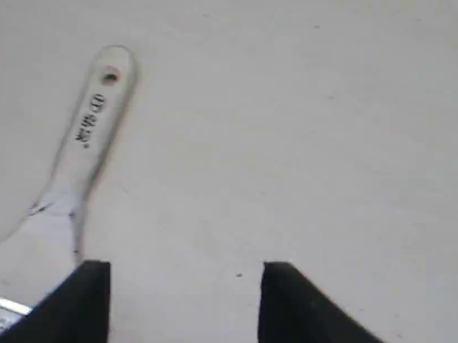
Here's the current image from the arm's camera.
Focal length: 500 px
Looking down the gripper's axis, the fingertips are behind the paintbrush at x=64, y=184 by 16.8 centimeters.
For the fingers to line up with the paintbrush at x=64, y=184, the hand should shift 6.9 centimeters left.
